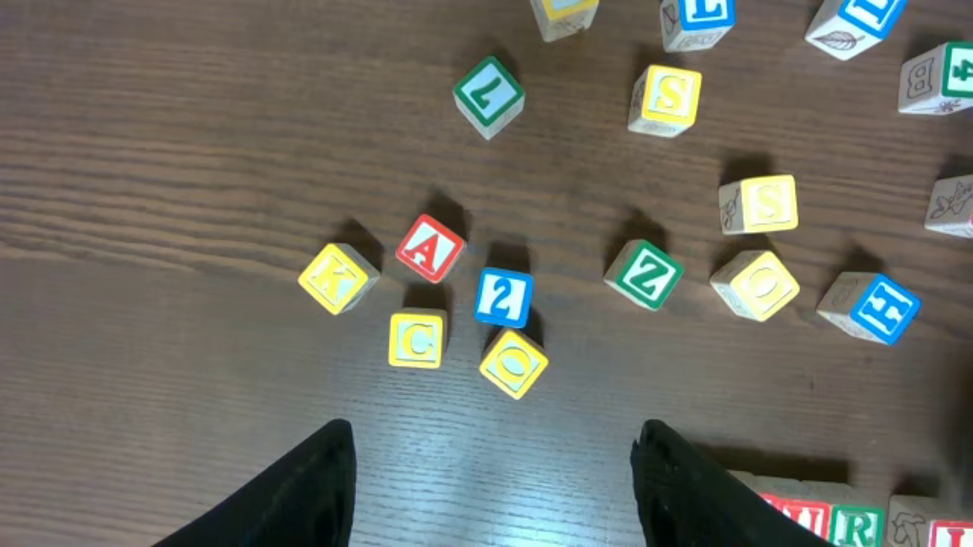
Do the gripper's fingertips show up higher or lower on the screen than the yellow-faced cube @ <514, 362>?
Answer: In the 2D image, the gripper's fingertips appear lower than the yellow-faced cube @ <514, 362>.
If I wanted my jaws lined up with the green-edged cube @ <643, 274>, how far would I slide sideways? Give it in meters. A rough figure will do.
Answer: 0.09 meters to the right, approximately.
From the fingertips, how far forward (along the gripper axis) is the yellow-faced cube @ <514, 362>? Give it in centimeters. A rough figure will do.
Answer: Still 16 centimeters.
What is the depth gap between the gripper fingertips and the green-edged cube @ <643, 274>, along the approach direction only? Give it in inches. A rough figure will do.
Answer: Still 7 inches.
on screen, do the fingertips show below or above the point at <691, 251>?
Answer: In the photo, the fingertips are below the point at <691, 251>.
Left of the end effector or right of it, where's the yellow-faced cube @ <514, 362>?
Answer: Going by the photo, right.
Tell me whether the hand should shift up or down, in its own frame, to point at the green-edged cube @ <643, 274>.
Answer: The gripper should go down.
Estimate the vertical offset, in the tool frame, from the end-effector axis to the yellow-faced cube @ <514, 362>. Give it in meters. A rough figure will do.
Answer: It's 0.10 meters down.
